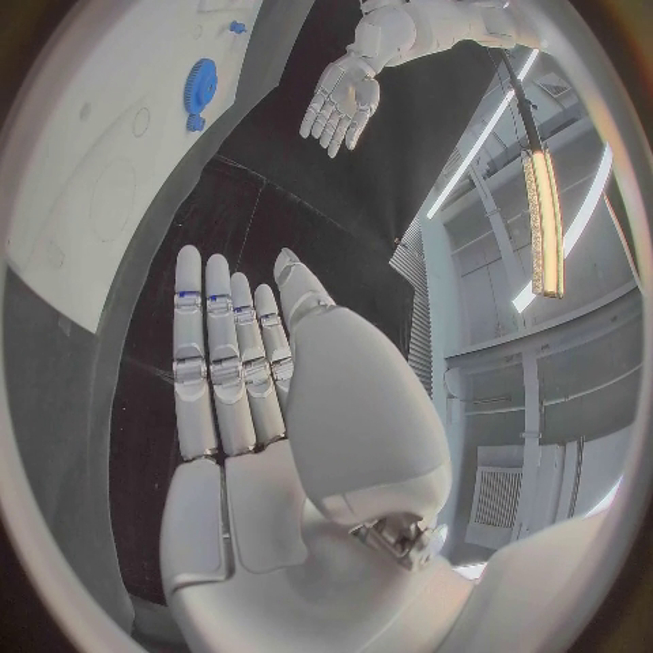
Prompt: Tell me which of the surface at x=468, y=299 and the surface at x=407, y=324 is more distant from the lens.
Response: the surface at x=468, y=299

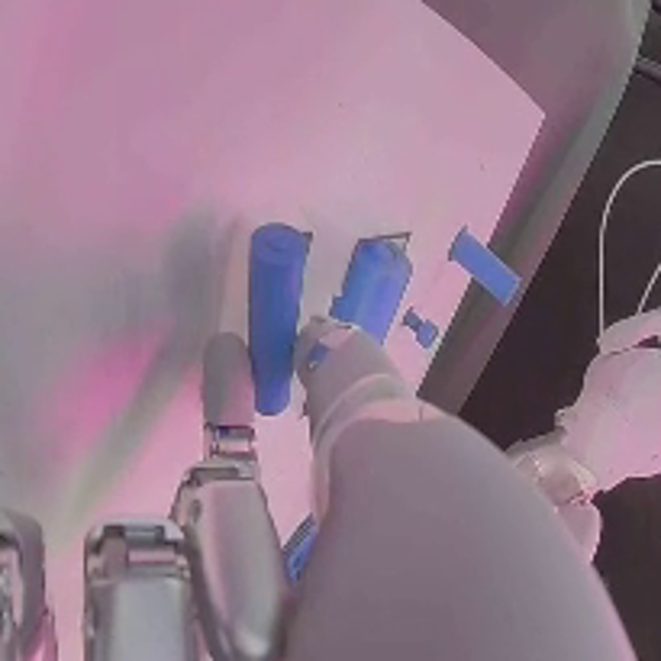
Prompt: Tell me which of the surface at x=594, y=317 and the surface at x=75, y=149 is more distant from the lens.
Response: the surface at x=594, y=317

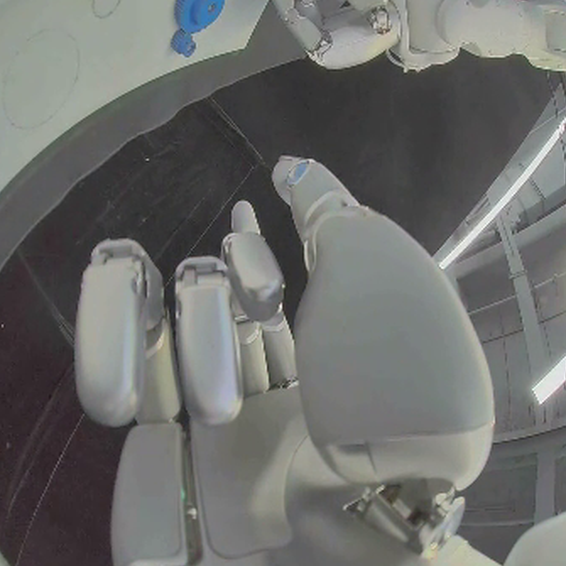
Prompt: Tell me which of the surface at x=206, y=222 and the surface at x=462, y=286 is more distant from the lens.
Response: the surface at x=462, y=286

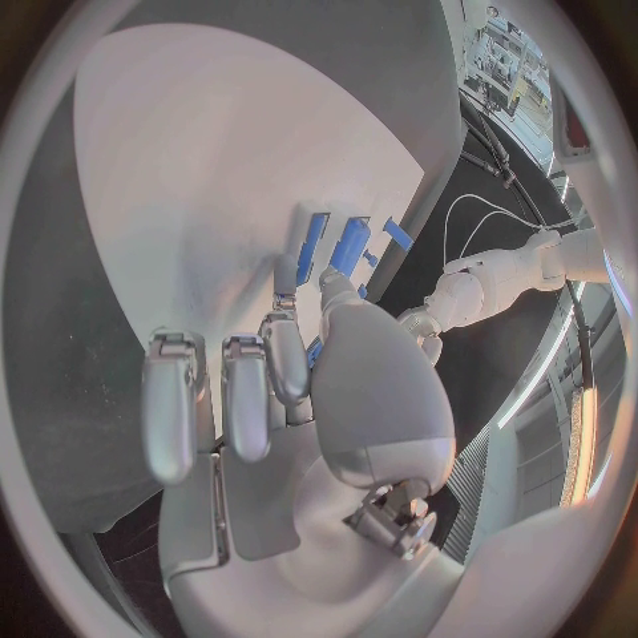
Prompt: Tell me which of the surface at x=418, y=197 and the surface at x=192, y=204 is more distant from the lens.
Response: the surface at x=418, y=197

